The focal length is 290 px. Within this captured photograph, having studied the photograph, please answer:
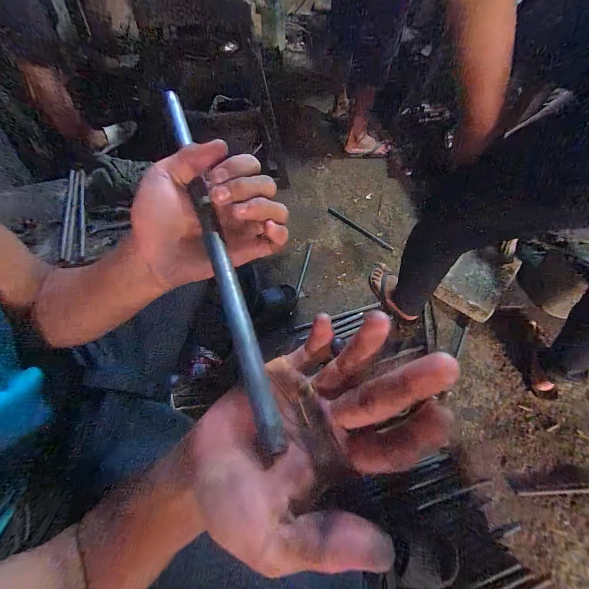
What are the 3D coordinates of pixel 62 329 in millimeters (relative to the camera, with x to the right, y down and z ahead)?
(-256, 39, 317)

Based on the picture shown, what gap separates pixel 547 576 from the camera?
66.1 cm

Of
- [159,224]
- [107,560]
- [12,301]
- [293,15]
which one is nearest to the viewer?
[159,224]

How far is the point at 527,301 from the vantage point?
1.06 m

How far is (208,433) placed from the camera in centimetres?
18.3

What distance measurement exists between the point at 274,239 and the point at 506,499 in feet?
3.30

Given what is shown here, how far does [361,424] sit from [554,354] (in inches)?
44.49

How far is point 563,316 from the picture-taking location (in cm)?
99.5

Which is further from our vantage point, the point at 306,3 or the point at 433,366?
the point at 306,3

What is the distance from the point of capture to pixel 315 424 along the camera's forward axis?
6.64 inches

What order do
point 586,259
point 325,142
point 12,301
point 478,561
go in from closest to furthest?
point 12,301 → point 478,561 → point 586,259 → point 325,142

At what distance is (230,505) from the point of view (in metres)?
0.16

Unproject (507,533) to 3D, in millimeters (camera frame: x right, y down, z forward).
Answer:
(532, 598, 718)

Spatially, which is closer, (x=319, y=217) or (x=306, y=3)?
(x=319, y=217)

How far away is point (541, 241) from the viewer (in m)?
1.03

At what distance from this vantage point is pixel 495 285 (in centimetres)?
100.4

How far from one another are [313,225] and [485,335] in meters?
0.78

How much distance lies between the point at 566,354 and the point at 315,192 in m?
1.10

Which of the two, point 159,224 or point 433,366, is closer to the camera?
point 433,366

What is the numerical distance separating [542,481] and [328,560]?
1.06 m

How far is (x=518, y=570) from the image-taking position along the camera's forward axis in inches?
25.19

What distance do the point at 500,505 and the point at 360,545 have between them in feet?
3.05

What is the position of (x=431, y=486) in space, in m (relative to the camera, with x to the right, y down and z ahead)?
(0.371, 0.520, 0.777)
